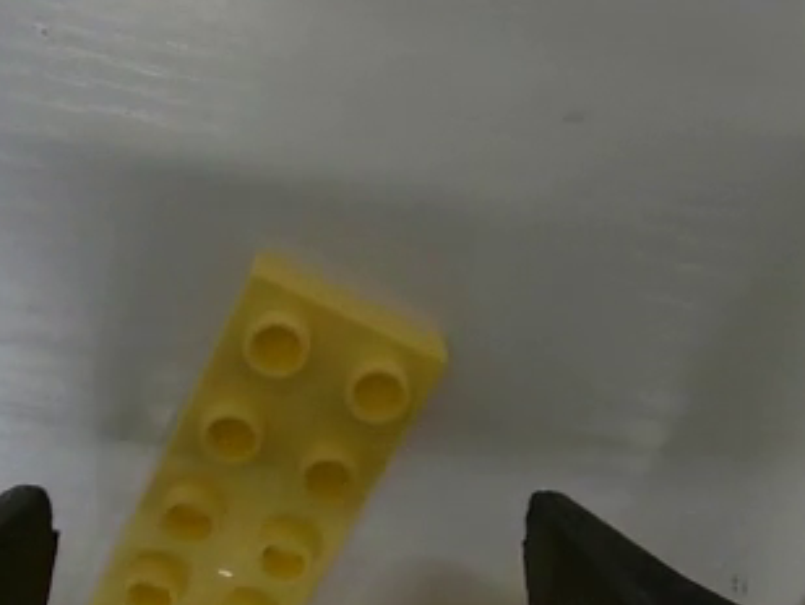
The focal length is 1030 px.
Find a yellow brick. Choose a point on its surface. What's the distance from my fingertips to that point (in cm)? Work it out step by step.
Where the fingertips would meet: at (285, 512), depth ≈ 14.9 cm
Yellow brick: at (316, 382), depth ≈ 14.9 cm
Forward = object depth − fingertip depth = 14.9 − 14.9 = 0.0 cm
Right of the fingertips ≈ 0.5 cm
Down from the fingertips ≈ -1.9 cm
Total distance = √(forward² + right² + down²) = √(0.0² + 0.5² + (-1.9)²) = 2.0 cm
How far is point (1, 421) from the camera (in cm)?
16.3
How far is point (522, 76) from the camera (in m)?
0.139
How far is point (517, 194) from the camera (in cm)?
14.6
